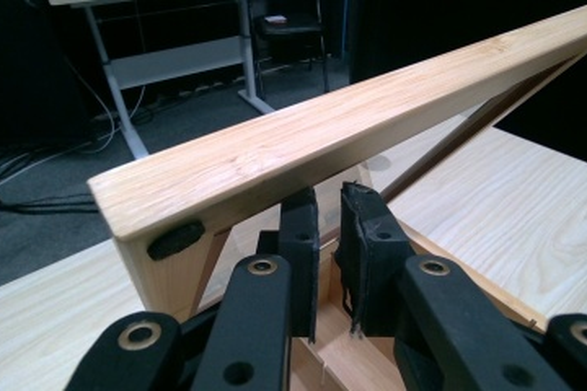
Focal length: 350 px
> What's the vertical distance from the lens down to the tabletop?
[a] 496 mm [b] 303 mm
b
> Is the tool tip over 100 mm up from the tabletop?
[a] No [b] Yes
b
